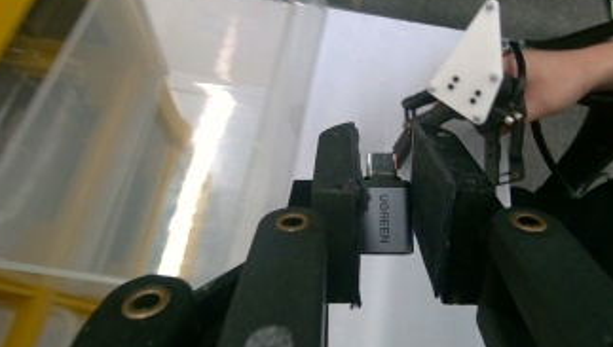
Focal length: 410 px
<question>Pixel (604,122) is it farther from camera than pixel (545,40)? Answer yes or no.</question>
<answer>no</answer>
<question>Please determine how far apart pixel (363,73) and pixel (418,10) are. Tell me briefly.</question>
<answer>A straight line from pixel (363,73) to pixel (418,10) would be 107.7 cm long.</answer>
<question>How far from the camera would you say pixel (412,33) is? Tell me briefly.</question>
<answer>The distance between the lens and pixel (412,33) is 50.9 cm.</answer>
